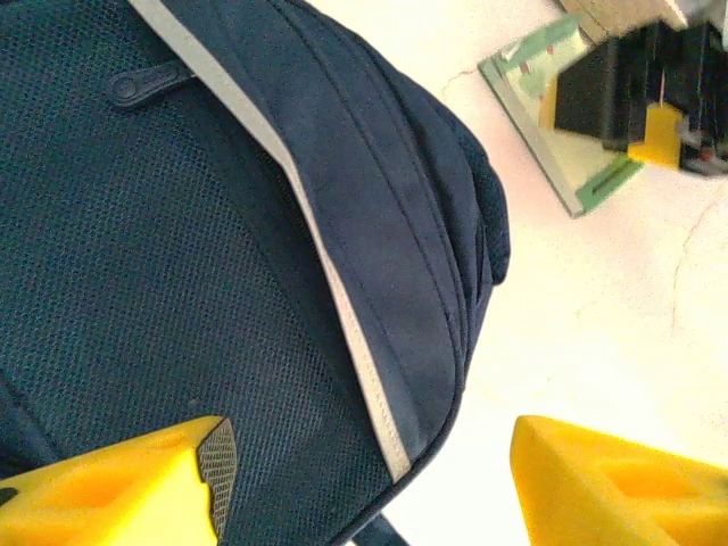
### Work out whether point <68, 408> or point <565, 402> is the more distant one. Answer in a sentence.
Point <565, 402> is further.

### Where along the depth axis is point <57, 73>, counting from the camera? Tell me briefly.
About 166 mm.

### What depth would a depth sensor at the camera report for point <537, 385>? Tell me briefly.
Roughly 337 mm from the viewpoint.

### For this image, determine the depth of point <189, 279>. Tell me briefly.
174 mm.

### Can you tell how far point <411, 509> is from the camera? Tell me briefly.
Approximately 296 mm.

